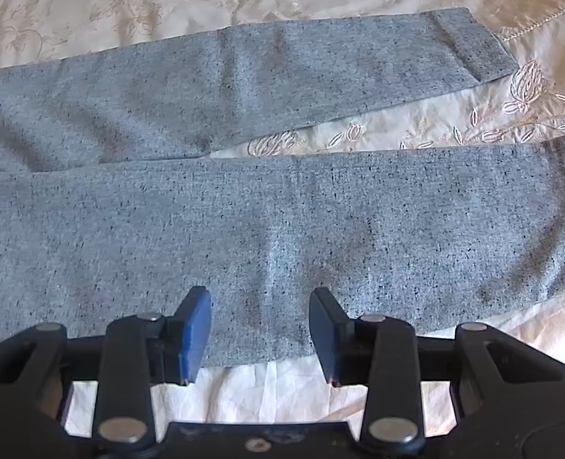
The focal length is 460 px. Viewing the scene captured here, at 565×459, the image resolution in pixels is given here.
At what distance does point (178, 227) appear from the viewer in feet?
1.186

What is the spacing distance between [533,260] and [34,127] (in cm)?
49.2

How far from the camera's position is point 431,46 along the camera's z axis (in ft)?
1.403

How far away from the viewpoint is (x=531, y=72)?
380 millimetres

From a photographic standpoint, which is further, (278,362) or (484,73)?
(484,73)

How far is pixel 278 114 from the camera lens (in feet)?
1.318

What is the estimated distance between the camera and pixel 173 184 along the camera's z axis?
37.6 centimetres

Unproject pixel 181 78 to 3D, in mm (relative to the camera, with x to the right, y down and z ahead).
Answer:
(-104, -154, 445)

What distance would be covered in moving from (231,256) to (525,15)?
1.308 feet

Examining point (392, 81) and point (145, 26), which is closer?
point (392, 81)

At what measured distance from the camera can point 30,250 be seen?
36.5 centimetres

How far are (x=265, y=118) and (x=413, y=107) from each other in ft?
0.440

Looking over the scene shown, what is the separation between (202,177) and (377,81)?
18.6 centimetres

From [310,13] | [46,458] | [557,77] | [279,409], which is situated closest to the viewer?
[46,458]

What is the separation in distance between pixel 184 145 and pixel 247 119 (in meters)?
0.062

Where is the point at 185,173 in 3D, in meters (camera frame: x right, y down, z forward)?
(-0.081, -0.047, 0.379)

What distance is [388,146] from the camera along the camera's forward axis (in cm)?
37.9

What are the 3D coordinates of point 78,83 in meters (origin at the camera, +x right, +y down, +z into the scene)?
(-0.231, -0.163, 0.465)

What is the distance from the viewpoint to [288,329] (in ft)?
1.020

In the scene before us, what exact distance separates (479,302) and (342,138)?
179 millimetres

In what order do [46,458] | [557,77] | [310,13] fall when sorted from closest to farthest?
[46,458]
[557,77]
[310,13]

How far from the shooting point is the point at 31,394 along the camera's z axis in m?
0.061

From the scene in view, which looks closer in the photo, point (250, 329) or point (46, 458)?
point (46, 458)
